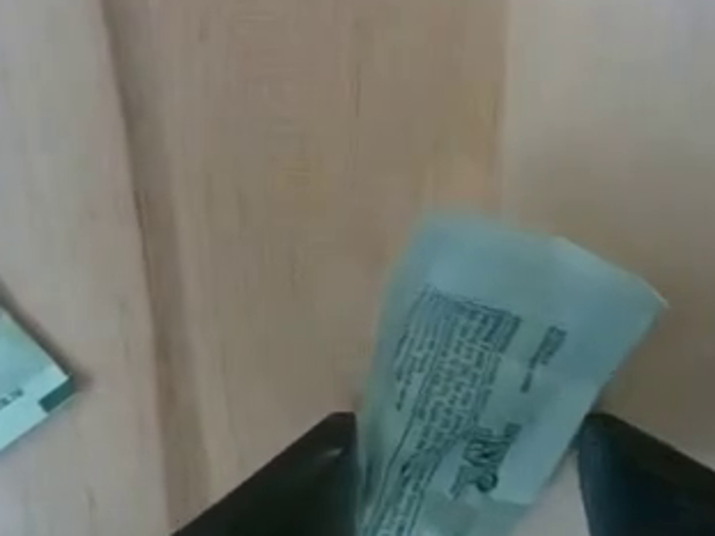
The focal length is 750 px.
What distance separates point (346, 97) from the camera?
95mm

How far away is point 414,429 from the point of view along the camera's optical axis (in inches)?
4.12

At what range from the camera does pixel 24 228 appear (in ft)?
0.350

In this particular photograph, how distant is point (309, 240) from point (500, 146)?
28 millimetres

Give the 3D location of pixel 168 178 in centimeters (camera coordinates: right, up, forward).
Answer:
(-2.5, 1.2, 10.2)

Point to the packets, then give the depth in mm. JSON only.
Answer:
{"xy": [474, 403], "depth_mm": 103}

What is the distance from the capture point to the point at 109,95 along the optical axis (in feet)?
0.326

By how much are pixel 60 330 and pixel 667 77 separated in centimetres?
9.0

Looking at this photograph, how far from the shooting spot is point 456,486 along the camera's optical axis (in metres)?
0.107

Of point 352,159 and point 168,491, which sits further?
point 168,491

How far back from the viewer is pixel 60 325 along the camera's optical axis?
11.1 centimetres

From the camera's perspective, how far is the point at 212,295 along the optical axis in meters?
0.106

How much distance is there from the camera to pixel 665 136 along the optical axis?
0.091 m

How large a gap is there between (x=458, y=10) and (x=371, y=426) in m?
0.057

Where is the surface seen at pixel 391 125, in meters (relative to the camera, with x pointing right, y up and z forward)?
(0.005, 0.018, 0.095)

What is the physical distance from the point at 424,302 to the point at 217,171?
0.106 ft

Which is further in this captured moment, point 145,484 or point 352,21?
point 145,484
